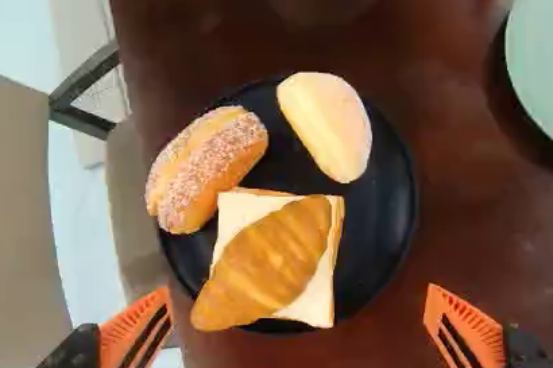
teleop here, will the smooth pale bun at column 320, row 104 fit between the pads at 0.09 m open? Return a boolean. true
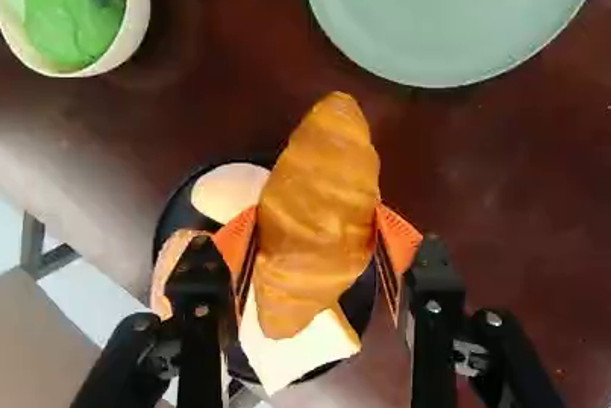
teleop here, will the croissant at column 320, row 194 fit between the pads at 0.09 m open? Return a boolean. true
